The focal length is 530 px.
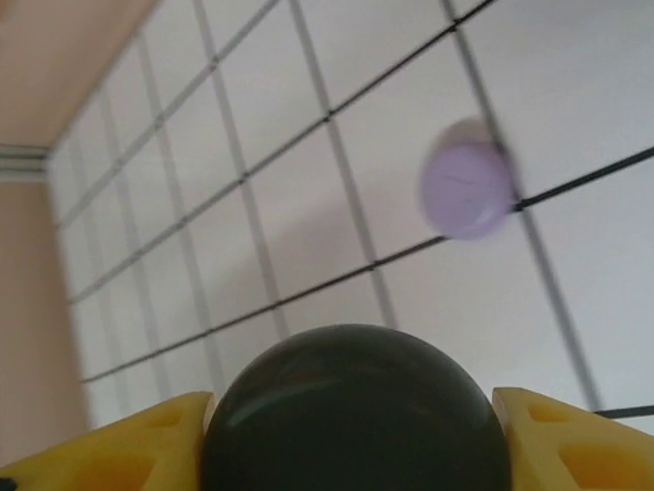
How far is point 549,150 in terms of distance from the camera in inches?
9.28

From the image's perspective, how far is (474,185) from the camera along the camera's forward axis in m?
0.243

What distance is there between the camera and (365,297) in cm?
32.3

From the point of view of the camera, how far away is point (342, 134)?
1.071ft

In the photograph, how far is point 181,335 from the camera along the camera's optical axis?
0.486 meters

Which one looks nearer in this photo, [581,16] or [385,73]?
[581,16]

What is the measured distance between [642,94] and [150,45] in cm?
42.9

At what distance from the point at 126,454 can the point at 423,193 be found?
21.4cm

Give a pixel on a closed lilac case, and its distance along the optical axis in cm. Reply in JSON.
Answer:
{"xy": [466, 190], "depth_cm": 24.6}

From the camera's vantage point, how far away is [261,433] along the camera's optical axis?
76 mm

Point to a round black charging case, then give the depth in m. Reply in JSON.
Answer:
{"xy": [354, 435], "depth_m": 0.074}

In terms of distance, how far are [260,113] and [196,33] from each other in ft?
0.370

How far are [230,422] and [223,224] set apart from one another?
35.7 cm

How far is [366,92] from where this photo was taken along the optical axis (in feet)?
1.017

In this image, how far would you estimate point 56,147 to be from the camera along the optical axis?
68.4 cm

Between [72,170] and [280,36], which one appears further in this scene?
[72,170]

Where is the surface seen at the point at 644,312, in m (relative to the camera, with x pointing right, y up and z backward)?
(0.132, -0.028, -0.213)

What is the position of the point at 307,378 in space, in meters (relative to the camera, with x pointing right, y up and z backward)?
(-0.003, -0.019, -0.076)

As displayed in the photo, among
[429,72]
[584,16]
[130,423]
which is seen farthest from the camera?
[429,72]
